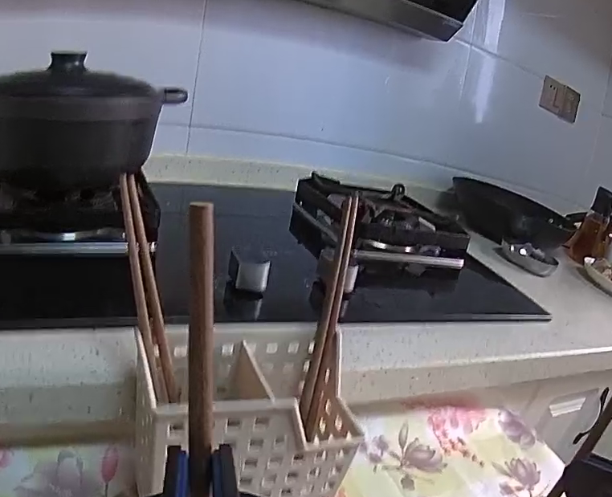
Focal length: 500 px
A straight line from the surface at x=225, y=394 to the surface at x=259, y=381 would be 2.0 inches long.
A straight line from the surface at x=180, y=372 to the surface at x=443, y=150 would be 38.2 inches long.
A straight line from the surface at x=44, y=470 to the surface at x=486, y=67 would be 46.6 inches long.
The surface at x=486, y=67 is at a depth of 43.0 inches.
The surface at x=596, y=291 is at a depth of 35.2 inches.
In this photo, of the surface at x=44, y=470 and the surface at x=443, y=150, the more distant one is the surface at x=443, y=150.
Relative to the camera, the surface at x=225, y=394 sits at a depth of 13.5 inches.
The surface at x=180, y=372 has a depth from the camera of 12.5 inches.
